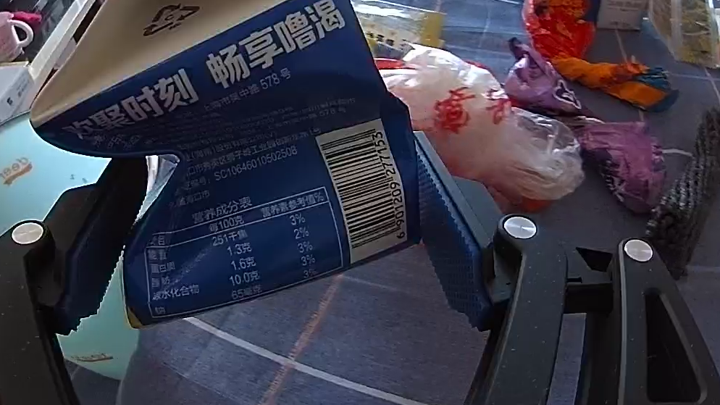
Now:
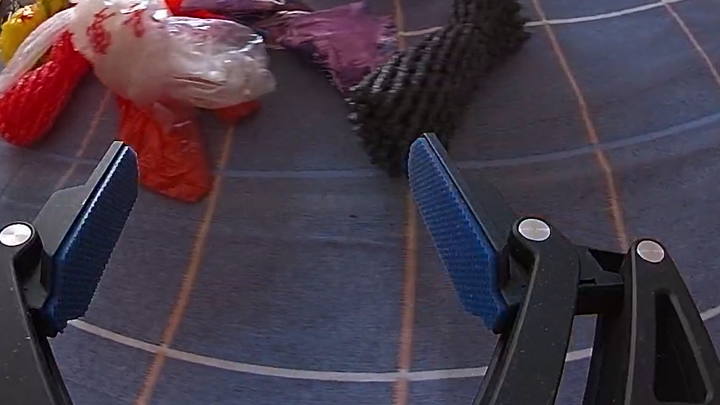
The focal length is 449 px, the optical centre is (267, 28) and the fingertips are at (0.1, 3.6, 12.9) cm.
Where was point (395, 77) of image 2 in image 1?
[689, 198]
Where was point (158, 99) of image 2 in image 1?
[492, 183]
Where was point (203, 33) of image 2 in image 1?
[543, 130]
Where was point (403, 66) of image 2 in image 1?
[691, 188]
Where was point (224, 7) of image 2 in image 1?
[537, 101]
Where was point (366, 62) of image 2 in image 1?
[646, 176]
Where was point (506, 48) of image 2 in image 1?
out of view
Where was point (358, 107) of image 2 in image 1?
[662, 218]
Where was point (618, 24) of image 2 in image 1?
out of view
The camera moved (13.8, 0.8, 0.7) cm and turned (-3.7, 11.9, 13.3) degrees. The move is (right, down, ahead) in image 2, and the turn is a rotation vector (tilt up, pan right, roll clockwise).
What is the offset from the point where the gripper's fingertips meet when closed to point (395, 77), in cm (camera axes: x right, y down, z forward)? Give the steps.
Same point in image 1: (689, 198)
Lens distortion: too large to triangulate
Depth ≈ 17.6 cm
Right of the camera ≈ 5.2 cm
Down from the camera ≈ 2.0 cm
Offset = (right, down, depth) - fingertips = (5.2, 2.0, 17.6) - (0.1, 3.6, 12.9) = (5.1, -1.6, 4.7) cm
Between the fingers? no
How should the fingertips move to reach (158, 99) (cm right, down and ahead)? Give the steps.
Same point in image 1: (492, 183)
Lens distortion: too large to triangulate
Depth ≈ 21.7 cm
Right of the camera = (x - centre x) * depth / focal length = (158 - 267) * 21.7 / 449 = -5.3 cm
Down from the camera = (y - centre y) * depth / focal length = (99 - 28) * 21.7 / 449 = 3.4 cm
Offset = (right, down, depth) - fingertips = (-5.3, 3.4, 21.7) - (0.1, 3.6, 12.9) = (-5.4, -0.2, 8.8) cm
Between the fingers? no
